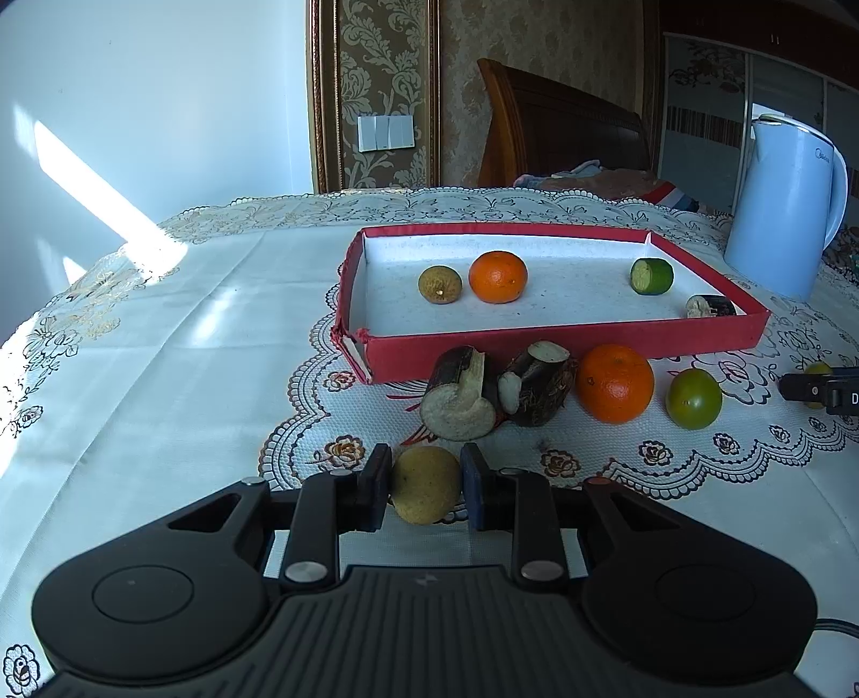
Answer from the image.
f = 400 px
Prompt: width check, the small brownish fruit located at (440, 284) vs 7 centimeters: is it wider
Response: No

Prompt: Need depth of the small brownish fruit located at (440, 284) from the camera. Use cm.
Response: 28.0 centimeters from the camera.

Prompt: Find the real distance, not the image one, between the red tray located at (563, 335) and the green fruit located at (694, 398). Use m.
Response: Around 0.080 meters, point to point.

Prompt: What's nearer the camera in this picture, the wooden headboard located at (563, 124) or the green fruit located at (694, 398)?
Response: It looks like the green fruit is nearer.

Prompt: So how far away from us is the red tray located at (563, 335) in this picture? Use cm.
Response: I'd say 20.5 centimeters.

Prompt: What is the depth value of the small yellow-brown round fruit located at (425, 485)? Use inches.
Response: That's 5.1 inches.

